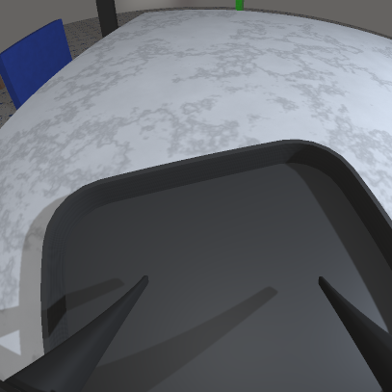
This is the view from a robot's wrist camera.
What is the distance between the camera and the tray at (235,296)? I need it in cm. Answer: 15.2cm
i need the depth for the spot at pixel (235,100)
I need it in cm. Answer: 29.1cm
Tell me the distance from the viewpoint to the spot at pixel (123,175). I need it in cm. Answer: 18.9cm
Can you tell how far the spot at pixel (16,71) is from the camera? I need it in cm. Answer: 139.5cm
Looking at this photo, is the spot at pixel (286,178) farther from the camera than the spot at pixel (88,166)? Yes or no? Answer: no
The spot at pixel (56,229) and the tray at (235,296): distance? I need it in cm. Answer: 13.8cm
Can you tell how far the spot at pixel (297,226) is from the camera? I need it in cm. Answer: 17.7cm
